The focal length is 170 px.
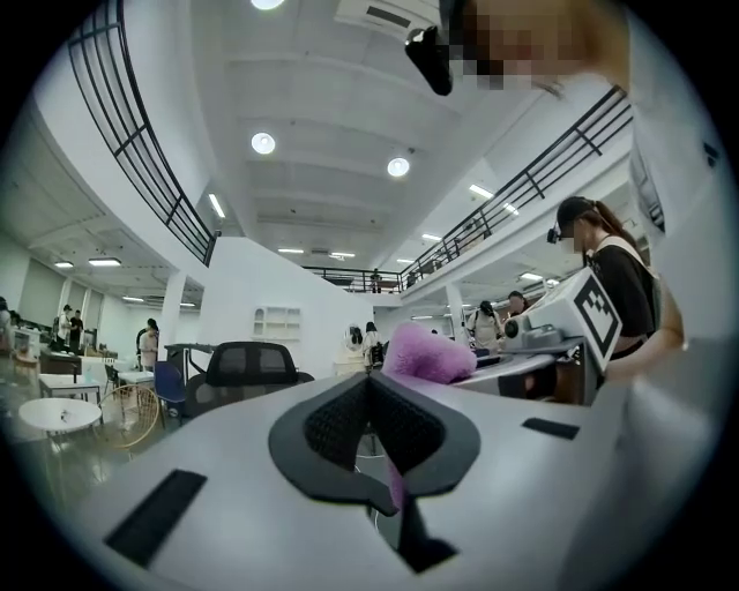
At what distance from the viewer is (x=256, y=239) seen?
6228 millimetres

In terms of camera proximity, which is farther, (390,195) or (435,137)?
(390,195)

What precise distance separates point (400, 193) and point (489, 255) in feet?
12.747

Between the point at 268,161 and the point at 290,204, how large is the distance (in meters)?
1.791

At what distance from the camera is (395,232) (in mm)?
6702

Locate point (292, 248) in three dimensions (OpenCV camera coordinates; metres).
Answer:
(-3.533, -1.927, 7.775)

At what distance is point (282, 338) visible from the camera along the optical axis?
309.2cm

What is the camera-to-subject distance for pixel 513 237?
2.312 meters

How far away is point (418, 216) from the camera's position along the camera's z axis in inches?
209.53

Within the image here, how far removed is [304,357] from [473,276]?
3.959 meters

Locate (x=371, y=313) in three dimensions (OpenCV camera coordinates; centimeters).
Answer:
(9.4, 57.3, 407.8)

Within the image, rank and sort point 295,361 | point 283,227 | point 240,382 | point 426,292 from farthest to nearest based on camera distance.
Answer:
point 283,227 > point 426,292 > point 295,361 > point 240,382

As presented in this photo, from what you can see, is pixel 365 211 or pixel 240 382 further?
pixel 365 211

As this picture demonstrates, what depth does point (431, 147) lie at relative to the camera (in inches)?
145.57

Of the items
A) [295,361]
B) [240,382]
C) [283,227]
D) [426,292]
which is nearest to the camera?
[240,382]

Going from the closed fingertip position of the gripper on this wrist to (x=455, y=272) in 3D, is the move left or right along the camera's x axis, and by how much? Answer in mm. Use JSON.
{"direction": "right", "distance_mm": 1984}

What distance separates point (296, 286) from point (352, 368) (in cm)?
206.1

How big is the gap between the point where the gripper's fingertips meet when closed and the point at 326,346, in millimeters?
3573

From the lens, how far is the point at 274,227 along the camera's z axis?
6.475 metres

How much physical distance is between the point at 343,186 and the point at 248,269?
12.747 feet

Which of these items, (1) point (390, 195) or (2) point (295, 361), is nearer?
(2) point (295, 361)

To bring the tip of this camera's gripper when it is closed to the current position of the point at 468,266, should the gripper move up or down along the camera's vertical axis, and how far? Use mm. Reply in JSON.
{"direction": "up", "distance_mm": 537}

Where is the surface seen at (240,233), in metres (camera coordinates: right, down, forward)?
(-4.323, -1.902, 5.037)

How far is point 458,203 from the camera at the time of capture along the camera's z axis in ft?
16.843

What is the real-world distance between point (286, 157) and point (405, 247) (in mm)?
5740

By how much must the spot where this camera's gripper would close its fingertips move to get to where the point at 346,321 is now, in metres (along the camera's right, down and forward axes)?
(-0.451, 0.654, 3.639)

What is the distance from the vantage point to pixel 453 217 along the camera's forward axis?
227.85 inches
